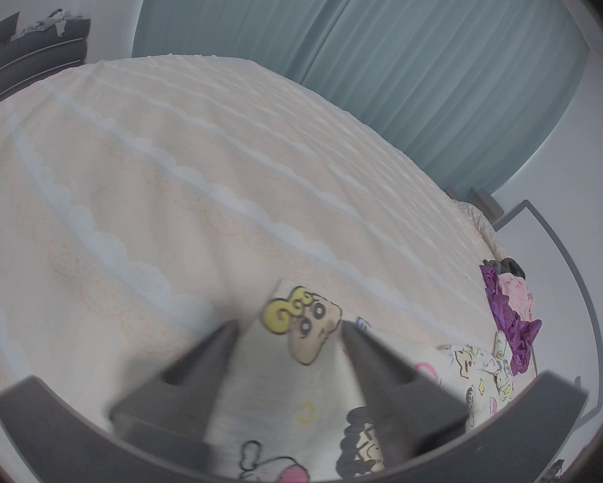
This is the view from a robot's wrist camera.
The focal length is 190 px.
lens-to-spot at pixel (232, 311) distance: 86 mm
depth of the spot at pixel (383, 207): 261 mm
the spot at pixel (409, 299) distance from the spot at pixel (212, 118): 298 mm
